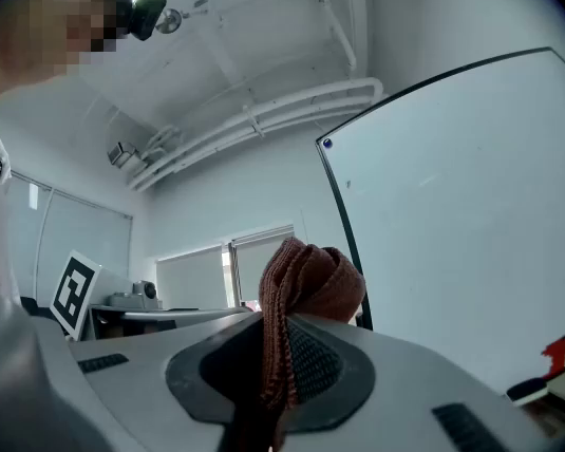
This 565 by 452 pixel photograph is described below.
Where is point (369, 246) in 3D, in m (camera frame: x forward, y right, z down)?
(0.391, 0.228, 0.052)

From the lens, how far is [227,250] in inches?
68.02

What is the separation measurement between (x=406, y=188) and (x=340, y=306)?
0.397 metres

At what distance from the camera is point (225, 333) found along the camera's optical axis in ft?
0.239

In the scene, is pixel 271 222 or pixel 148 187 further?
pixel 148 187

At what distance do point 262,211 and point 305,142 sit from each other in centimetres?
93.3

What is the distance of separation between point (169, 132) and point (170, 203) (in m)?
0.981

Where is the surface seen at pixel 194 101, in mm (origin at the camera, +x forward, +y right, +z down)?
(1680, -1152, -1695)

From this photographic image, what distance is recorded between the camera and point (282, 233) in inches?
64.52

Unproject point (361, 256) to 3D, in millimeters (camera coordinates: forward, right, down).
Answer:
(399, 211, 78)

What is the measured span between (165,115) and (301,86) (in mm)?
1936

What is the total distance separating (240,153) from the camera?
74.08 inches

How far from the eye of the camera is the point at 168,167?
178.1 cm

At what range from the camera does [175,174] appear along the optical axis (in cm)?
214.5

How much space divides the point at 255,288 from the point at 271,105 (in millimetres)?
1858

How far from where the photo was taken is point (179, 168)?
181.1 cm

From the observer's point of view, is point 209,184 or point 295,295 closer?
point 295,295

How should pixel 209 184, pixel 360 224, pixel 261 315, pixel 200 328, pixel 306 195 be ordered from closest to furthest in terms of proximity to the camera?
pixel 200 328
pixel 261 315
pixel 360 224
pixel 306 195
pixel 209 184

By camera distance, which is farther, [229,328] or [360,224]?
[360,224]

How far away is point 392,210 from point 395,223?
0.034m

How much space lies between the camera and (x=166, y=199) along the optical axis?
6.771ft

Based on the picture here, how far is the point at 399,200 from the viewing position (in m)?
0.358

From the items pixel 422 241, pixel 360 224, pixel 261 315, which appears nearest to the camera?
pixel 261 315
